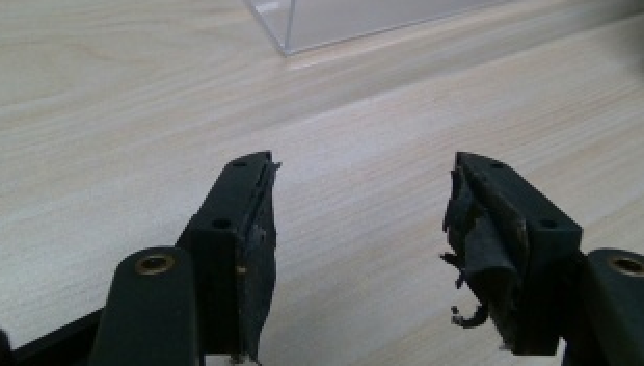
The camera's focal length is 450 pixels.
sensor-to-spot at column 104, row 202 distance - 0.142 metres
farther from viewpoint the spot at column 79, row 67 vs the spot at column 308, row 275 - The spot at column 79, row 67
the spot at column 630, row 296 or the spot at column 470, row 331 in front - The spot at column 630, row 296
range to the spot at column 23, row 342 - 0.118 metres
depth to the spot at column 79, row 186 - 0.143 metres
